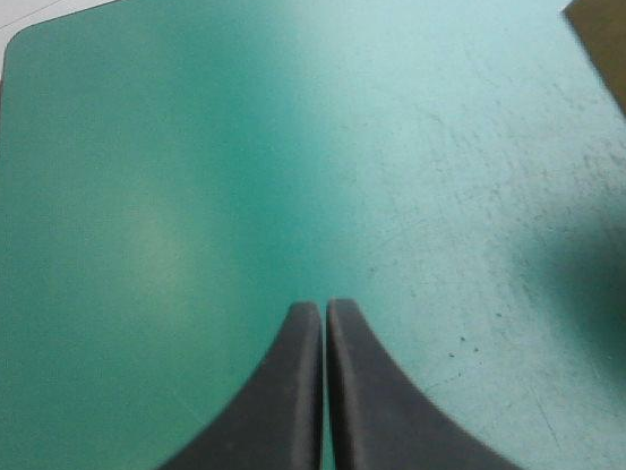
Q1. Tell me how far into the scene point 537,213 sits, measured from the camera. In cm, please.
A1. 40.5 centimeters.

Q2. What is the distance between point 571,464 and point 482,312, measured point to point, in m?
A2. 0.100 meters.

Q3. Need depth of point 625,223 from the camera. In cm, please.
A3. 39.0 centimeters.

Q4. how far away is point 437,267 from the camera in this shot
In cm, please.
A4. 40.2 centimeters.

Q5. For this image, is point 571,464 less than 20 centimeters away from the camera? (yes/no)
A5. No.

